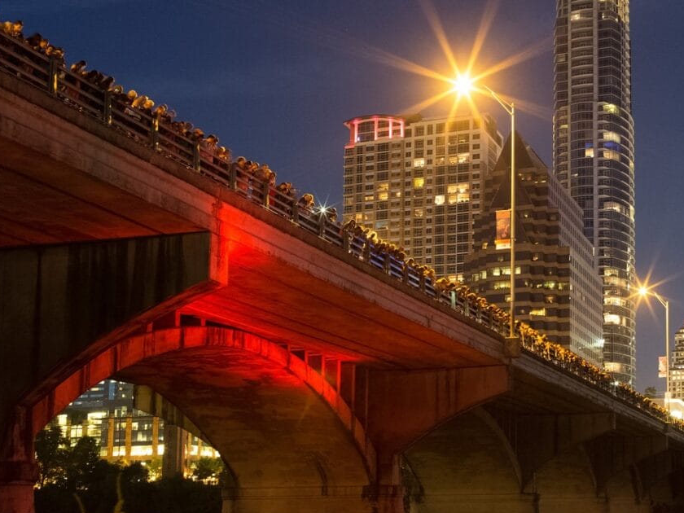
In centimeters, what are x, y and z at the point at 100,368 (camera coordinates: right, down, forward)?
(-669, 310, 3464)

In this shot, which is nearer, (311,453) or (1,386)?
(1,386)

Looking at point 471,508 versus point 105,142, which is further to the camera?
point 471,508

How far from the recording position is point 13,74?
24.2 meters

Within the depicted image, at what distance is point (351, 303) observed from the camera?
40.9 m

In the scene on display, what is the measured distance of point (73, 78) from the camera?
26227 mm

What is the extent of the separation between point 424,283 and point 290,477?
14.0 m

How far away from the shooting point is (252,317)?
140ft

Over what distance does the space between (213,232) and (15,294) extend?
5.23m

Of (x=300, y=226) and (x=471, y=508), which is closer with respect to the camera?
(x=300, y=226)

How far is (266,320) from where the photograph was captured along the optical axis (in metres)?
43.3

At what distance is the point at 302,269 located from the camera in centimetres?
3575

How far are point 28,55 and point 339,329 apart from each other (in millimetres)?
22138

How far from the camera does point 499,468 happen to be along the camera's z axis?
77.2 meters

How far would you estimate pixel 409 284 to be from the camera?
4547 cm

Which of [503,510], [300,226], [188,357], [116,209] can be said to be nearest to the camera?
[116,209]

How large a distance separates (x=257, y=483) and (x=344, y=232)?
21177mm

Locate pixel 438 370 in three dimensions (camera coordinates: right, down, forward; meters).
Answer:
(4.41, 5.23, 56.58)

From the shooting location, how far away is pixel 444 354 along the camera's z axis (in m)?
53.0

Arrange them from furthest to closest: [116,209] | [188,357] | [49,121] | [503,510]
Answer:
[503,510] > [188,357] > [116,209] > [49,121]

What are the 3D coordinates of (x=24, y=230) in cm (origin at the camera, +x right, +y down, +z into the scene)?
(-760, -64, 2986)

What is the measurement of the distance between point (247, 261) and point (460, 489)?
4908 cm

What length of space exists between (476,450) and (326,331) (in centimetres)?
3128
